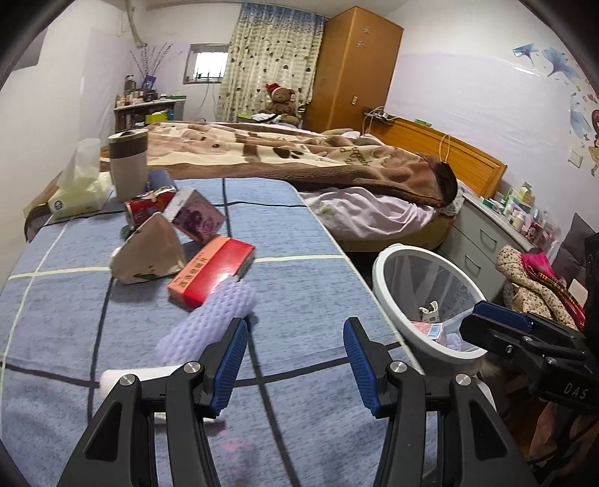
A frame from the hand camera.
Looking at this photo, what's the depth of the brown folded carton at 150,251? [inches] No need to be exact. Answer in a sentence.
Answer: The estimated depth of the brown folded carton at 150,251 from the camera is 9 in.
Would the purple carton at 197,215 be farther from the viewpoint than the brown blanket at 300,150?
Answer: No.
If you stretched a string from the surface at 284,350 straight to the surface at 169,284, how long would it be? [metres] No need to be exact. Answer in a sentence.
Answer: The surface at 284,350 and the surface at 169,284 are 0.14 m apart.
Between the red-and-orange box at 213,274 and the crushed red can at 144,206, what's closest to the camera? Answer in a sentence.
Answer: In this photo, of the red-and-orange box at 213,274 and the crushed red can at 144,206, the one closer to the camera is the red-and-orange box.
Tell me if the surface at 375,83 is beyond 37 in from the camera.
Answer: Yes.
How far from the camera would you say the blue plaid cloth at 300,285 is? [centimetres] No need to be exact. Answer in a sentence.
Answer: The depth of the blue plaid cloth at 300,285 is 28 cm.
